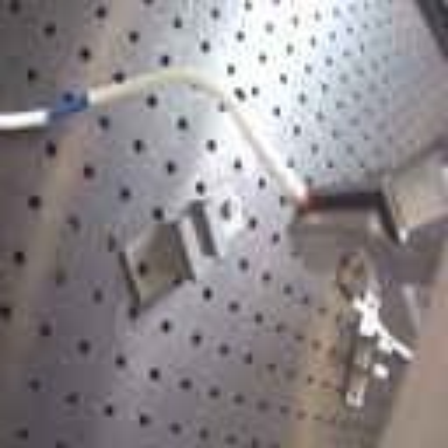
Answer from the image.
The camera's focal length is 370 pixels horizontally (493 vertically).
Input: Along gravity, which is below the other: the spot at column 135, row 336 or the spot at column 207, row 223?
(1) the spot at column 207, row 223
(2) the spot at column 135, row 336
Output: 2
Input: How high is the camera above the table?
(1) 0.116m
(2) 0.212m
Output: 2
